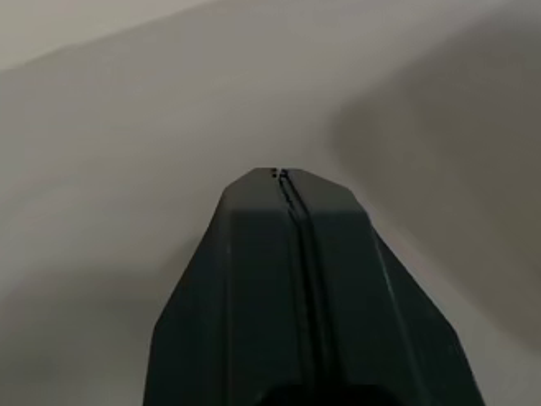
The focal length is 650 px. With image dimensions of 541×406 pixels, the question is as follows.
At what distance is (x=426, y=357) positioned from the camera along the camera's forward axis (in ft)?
0.208

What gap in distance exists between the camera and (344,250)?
70 millimetres

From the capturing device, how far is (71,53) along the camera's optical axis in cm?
17.9

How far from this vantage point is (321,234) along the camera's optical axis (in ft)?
0.235

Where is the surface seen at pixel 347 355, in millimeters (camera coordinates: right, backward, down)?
(7, -62, 14)

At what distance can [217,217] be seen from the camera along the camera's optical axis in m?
0.076

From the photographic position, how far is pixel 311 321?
0.065 m

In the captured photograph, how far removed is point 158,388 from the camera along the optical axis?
2.41 inches

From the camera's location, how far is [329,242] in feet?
0.233

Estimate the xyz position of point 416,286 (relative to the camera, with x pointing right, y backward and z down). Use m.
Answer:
(0.015, -0.069, 0.009)

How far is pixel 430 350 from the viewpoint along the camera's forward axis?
0.064 meters
